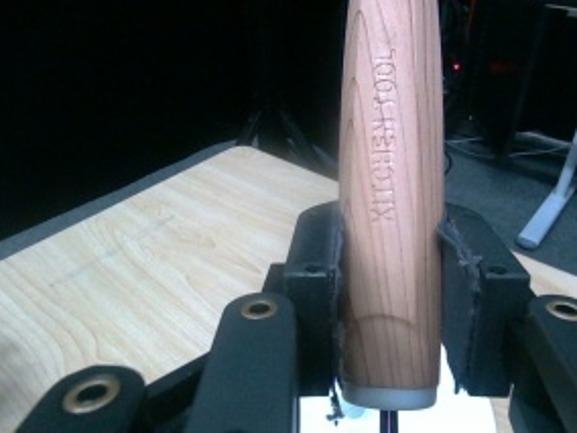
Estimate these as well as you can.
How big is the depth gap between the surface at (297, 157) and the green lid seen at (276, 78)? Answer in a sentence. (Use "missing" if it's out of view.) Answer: missing
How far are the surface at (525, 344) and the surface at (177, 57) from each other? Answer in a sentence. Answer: The 3D distance between the surface at (525, 344) and the surface at (177, 57) comes to 1522 mm.
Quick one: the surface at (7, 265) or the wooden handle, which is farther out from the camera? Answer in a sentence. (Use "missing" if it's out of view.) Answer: When the wooden handle and the surface at (7, 265) are compared by camera distance, the farther is the surface at (7, 265).
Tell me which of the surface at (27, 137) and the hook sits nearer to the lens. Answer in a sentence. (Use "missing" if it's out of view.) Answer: missing
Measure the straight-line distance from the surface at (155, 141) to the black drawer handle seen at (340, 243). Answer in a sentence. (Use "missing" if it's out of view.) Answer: missing
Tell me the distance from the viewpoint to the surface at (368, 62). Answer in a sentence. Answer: Seen from the camera, the surface at (368, 62) lies at a depth of 92 mm.
